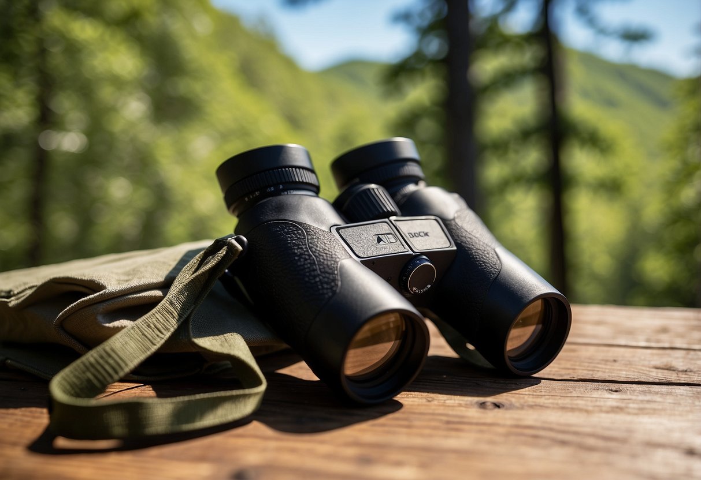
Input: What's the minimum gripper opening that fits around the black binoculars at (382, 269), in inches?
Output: Probably around 4.8 inches.
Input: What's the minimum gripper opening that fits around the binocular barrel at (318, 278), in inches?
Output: Probably around 1.9 inches.
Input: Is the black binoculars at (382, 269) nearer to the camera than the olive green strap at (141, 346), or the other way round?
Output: The olive green strap is nearer the lens.
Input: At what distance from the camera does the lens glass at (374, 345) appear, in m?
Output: That's 0.330 metres.
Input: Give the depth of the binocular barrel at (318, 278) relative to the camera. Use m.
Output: 0.332 metres, roughly.
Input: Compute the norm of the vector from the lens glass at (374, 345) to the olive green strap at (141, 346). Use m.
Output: Around 0.098 metres.
